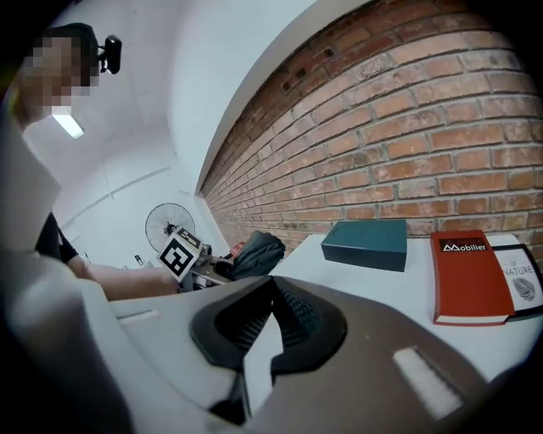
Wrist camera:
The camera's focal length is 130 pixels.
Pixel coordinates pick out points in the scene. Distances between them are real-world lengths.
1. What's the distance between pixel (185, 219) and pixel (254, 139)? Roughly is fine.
178 centimetres
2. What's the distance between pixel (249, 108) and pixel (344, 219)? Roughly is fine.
69 centimetres
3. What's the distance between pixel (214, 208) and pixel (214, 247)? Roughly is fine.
94 centimetres
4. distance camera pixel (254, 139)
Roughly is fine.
62 centimetres
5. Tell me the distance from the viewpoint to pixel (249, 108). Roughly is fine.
54 centimetres
